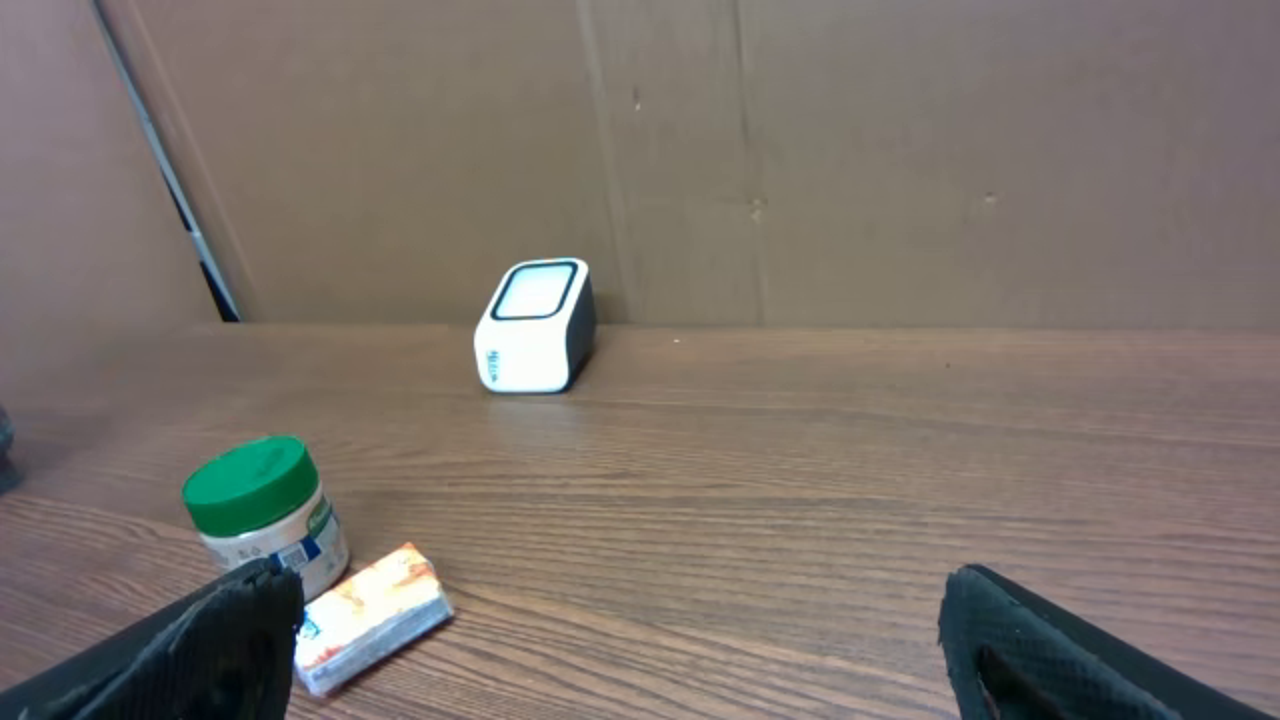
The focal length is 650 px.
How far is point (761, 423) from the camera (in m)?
0.487
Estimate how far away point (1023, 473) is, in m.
0.390
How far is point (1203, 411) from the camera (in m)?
0.417
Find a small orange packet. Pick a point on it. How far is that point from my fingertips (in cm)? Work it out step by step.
Where the fingertips would meet: at (632, 595), depth ≈ 9.5 cm
Small orange packet: at (371, 613), depth ≈ 32.8 cm
Forward = object depth - fingertip depth = 32.8 - 9.5 = 23.3 cm
Right of the fingertips ≈ -13.4 cm
Down from the fingertips ≈ 9.5 cm
Straight-line distance = √(forward² + right² + down²) = √(23.3² + (-13.4)² + 9.5²) = 28.5 cm
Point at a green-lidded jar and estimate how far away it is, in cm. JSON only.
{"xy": [263, 513], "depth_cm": 34.3}
